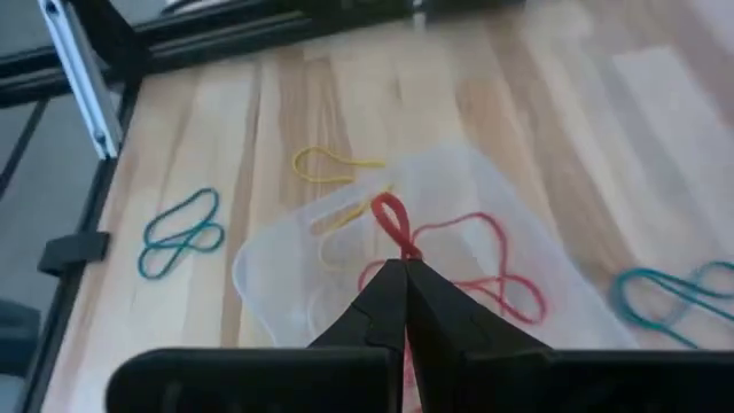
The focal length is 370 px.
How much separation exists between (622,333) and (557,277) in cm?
4.4

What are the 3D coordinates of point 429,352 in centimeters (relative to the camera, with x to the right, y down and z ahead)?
(1.3, 3.0, 7.7)

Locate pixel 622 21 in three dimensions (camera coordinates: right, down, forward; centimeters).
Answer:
(22.1, -16.5, 32.2)

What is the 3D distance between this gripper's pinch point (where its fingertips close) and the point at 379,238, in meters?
0.157

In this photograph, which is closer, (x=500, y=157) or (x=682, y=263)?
(x=682, y=263)

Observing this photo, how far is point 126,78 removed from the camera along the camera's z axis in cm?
39.0

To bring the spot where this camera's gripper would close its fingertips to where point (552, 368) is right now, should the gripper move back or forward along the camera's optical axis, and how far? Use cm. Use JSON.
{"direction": "back", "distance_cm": 7.3}

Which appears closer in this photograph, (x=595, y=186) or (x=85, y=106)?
(x=595, y=186)

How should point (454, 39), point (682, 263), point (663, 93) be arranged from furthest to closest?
1. point (454, 39)
2. point (663, 93)
3. point (682, 263)

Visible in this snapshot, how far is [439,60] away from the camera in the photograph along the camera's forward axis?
340 millimetres

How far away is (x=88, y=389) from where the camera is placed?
0.830 feet

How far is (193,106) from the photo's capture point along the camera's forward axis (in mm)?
372

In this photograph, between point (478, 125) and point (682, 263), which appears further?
point (478, 125)

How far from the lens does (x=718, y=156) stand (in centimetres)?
24.9

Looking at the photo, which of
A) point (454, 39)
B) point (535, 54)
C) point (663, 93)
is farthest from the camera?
point (454, 39)

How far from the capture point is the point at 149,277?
0.286 meters

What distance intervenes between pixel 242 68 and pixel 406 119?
0.634ft

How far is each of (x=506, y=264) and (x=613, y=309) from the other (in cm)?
6.4

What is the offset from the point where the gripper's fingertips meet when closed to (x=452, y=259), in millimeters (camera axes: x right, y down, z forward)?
(46, 15, 140)

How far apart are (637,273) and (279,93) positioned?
320mm

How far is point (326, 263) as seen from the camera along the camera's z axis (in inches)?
10.41

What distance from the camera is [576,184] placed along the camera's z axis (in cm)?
25.9

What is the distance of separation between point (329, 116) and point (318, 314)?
0.175m

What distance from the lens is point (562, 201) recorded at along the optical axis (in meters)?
0.254

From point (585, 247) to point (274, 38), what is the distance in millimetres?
348

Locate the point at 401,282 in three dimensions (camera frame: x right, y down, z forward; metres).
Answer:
(0.008, 0.017, 0.088)

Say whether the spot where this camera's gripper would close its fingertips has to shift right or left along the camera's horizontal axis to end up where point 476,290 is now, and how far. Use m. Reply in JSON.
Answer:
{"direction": "right", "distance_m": 0.058}
